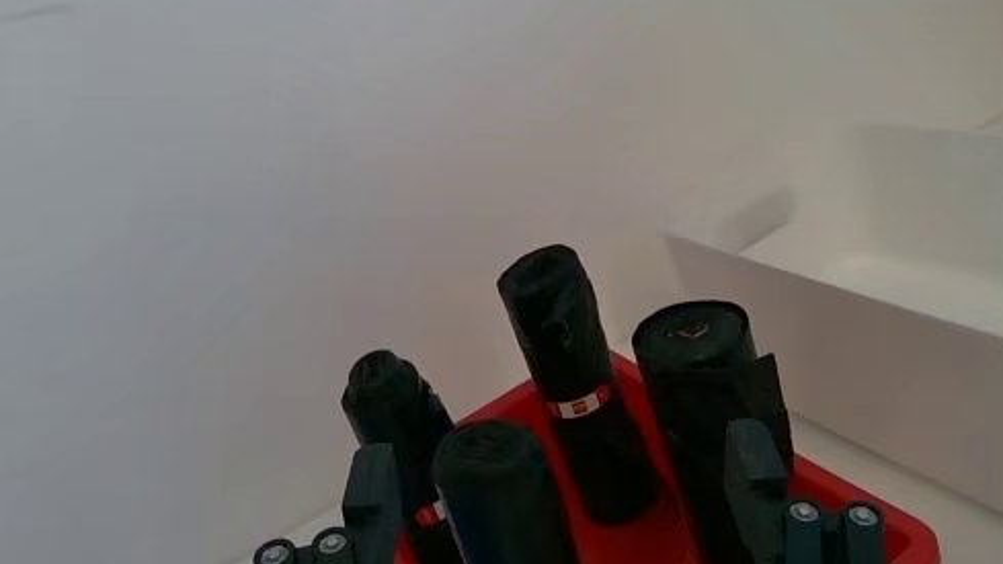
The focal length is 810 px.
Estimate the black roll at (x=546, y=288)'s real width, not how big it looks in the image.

3.7 centimetres

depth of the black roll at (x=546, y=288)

39.1 centimetres

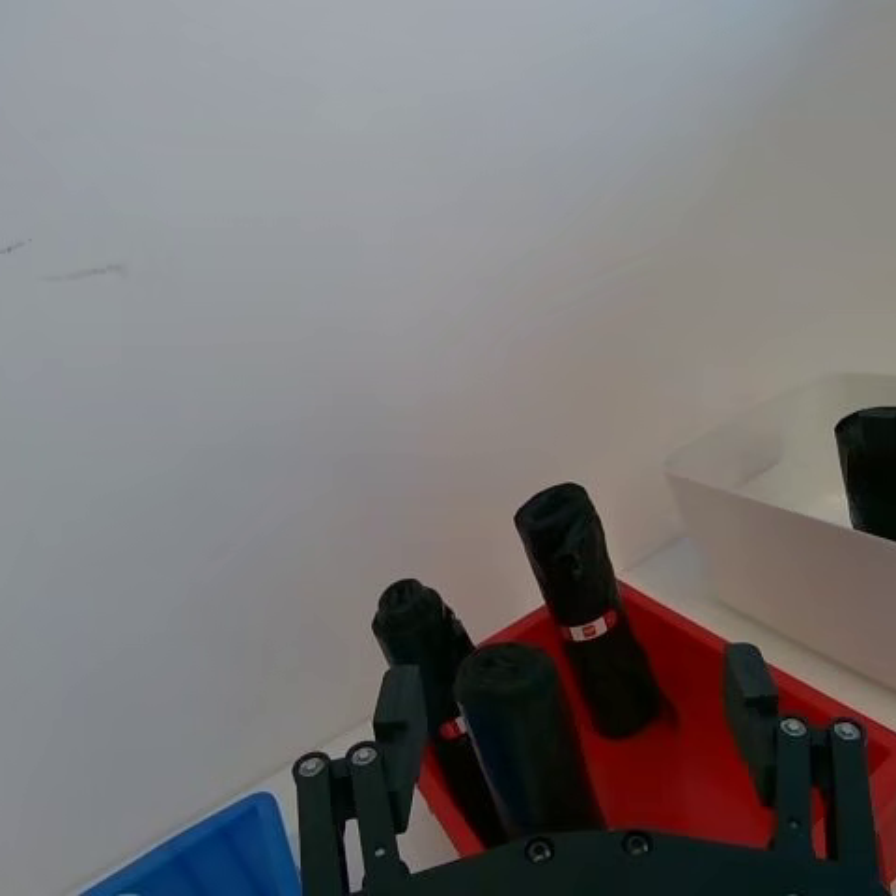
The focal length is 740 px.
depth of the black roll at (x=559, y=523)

39.2 centimetres

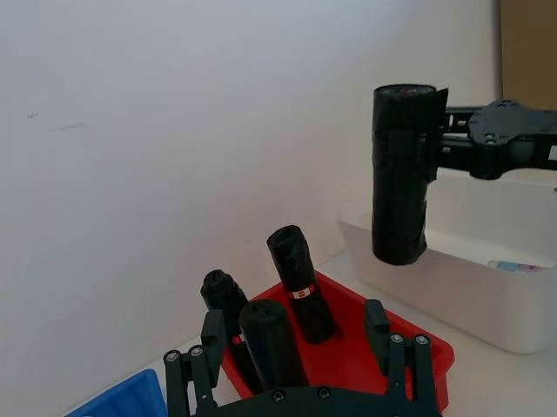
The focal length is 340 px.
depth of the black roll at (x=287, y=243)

39.2 centimetres

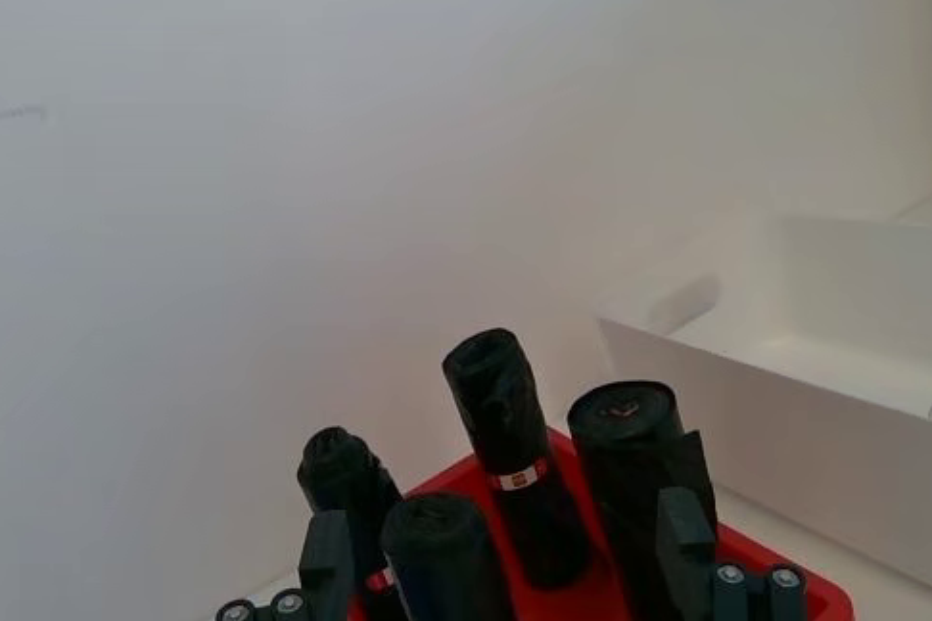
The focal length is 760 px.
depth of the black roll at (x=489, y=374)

39.2 centimetres

